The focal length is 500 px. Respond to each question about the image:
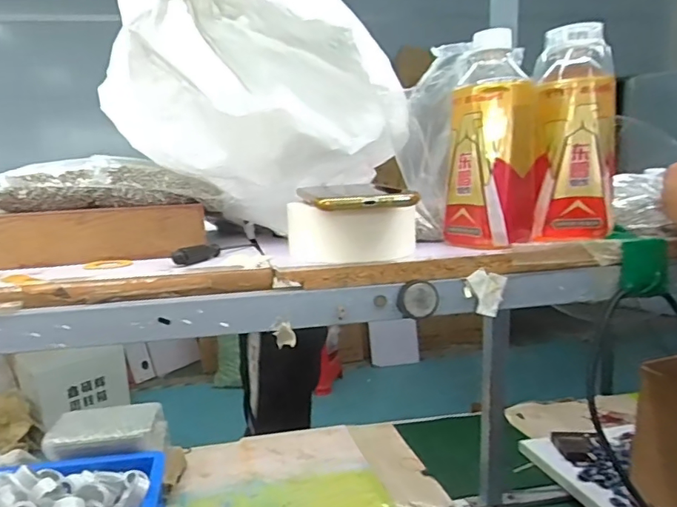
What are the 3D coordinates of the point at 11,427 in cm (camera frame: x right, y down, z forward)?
(-158.7, 84.5, 225.5)

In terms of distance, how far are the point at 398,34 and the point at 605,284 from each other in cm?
75.5

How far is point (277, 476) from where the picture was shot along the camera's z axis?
1.034 meters

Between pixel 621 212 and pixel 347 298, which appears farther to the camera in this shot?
pixel 621 212

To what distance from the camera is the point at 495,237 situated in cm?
44.4

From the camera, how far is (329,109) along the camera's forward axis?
1.469ft

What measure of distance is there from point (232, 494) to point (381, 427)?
39.8 cm

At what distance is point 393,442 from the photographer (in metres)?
1.162

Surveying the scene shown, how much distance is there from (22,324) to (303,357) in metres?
1.513

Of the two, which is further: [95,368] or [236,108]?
[95,368]

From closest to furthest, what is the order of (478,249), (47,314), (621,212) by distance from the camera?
(47,314)
(478,249)
(621,212)

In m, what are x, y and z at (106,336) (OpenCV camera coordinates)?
(-0.170, 0.061, 0.349)

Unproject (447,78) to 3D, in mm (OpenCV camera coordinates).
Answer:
(99, -163, 486)

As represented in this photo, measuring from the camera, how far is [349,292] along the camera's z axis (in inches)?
15.63

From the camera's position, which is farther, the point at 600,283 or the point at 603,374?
the point at 603,374

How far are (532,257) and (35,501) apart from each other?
2.652 feet

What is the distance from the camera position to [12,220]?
0.398m

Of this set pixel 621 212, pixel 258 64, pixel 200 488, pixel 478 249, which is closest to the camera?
pixel 258 64

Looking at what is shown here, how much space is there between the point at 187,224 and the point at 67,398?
8.428 ft

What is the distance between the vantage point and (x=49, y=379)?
8.149ft

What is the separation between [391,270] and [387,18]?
800 millimetres

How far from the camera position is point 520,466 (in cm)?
108.0

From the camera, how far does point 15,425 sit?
2268 millimetres
